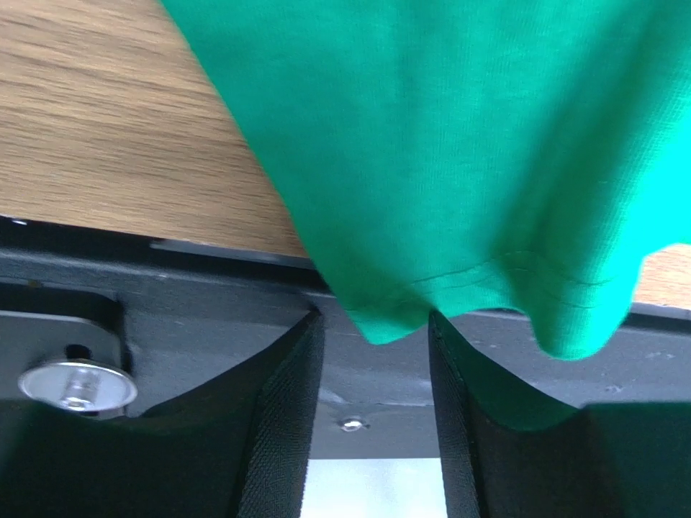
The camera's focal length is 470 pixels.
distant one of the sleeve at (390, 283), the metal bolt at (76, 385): the metal bolt
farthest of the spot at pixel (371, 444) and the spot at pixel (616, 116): the spot at pixel (371, 444)
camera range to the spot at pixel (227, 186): 11 cm
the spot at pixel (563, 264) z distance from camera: 11 cm
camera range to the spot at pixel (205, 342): 15 cm
